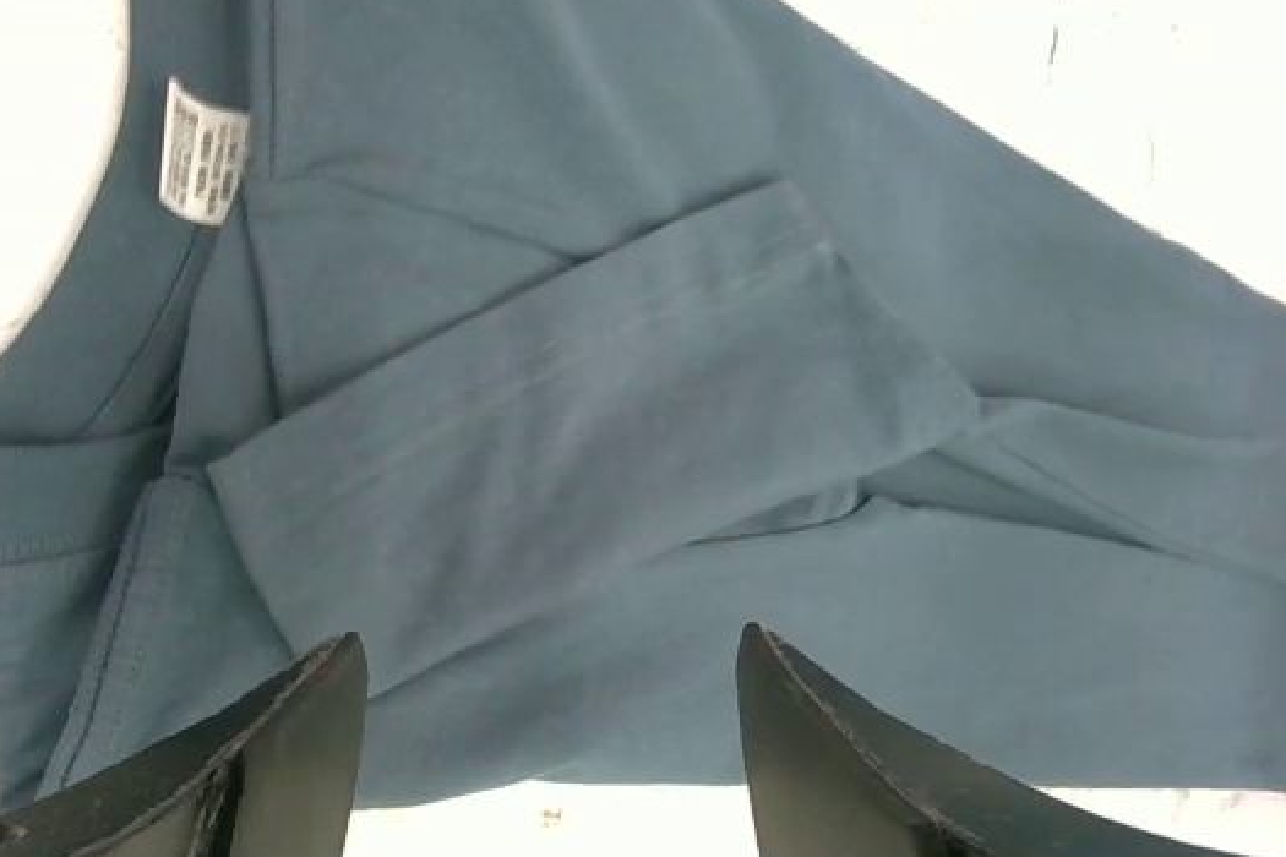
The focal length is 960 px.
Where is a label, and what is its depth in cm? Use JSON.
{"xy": [202, 150], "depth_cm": 21.6}
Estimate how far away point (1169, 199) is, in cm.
41.9
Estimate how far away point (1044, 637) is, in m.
0.385
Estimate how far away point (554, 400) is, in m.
0.262
